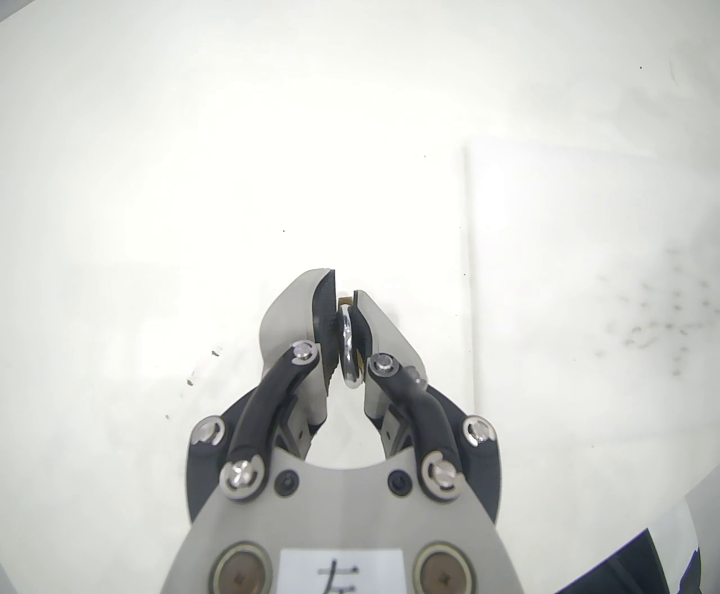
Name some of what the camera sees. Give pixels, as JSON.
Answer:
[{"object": "lock", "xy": [346, 360]}]

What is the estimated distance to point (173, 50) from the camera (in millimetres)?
178

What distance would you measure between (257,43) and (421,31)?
11.9cm

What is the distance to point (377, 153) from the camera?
178 mm

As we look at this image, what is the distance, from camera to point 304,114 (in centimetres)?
17.8

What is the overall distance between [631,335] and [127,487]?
0.35 m

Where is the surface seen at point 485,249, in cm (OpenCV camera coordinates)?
(9.0, -3.2, 17.6)

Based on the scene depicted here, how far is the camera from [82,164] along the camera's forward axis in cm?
17.1

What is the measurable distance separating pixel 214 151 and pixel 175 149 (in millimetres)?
26

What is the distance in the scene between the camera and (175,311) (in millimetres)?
169

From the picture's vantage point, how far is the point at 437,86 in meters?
0.18

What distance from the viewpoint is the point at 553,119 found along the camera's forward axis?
183 millimetres

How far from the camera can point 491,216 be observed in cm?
17.7

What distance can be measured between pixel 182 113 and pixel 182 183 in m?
0.05

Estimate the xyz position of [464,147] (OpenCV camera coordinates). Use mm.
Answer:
(78, -103, 180)
